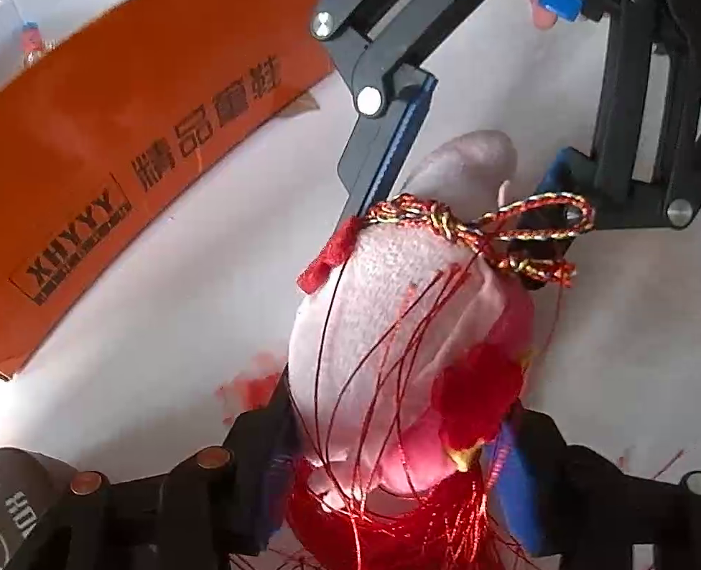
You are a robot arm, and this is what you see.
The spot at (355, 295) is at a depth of 3.9 inches.
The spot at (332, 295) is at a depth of 4.0 inches.
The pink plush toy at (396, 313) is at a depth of 3.7 inches.
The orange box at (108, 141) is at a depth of 6.0 inches.
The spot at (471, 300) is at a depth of 3.6 inches.
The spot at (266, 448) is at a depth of 3.3 inches.
